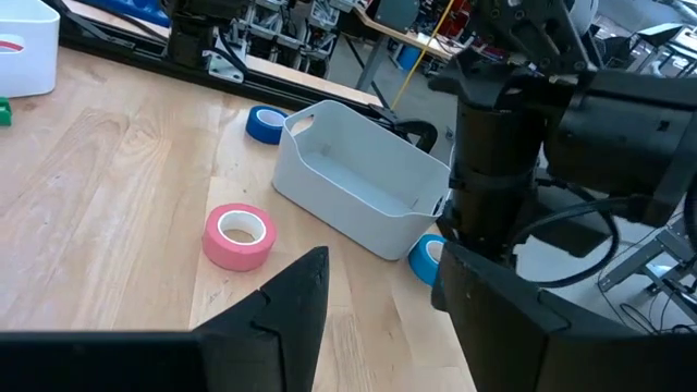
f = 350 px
[request] will need to grip the pink tape roll at x=237, y=256, how wide is it
Use a full sentence.
[reply] The pink tape roll at x=237, y=256 has a width of 0.059 m.
[request] For this photo, is the pink tape roll at x=237, y=256 or the blue tape roll at x=267, y=118 closer to the camera? Use a full sentence.
[reply] The nearer to the camera, of the pink tape roll at x=237, y=256 and the blue tape roll at x=267, y=118, is the pink tape roll.
